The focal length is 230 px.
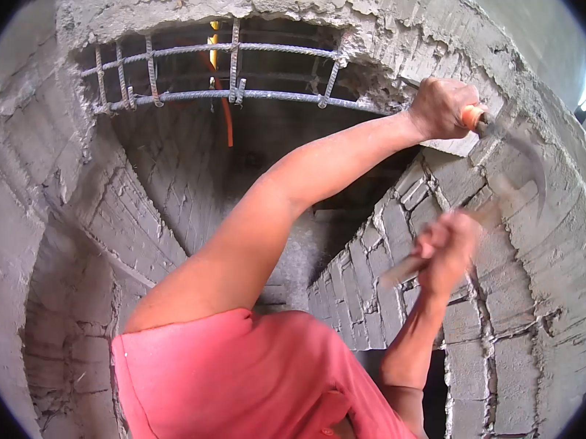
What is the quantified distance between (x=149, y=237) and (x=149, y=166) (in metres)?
0.303

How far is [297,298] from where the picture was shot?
103.94 inches

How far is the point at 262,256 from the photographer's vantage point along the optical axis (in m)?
0.220

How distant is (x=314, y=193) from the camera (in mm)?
297

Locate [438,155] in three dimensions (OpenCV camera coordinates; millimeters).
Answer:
(530, -233, 669)

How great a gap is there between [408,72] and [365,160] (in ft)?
0.769

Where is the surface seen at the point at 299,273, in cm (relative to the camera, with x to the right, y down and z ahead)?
(8.6, 69.2, 280.2)

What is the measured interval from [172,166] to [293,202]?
1027 millimetres

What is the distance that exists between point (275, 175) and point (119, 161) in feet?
1.763

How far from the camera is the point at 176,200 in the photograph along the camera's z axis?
114.0 cm

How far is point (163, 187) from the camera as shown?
37.94 inches

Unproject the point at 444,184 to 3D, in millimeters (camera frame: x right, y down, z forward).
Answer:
(532, -121, 650)

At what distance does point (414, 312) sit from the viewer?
298 mm

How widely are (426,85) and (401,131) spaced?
8.1cm

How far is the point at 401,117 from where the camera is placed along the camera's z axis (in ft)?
0.902

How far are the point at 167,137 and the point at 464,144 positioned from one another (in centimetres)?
123.3

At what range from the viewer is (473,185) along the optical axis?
51.5 cm

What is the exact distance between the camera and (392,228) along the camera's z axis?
1004mm
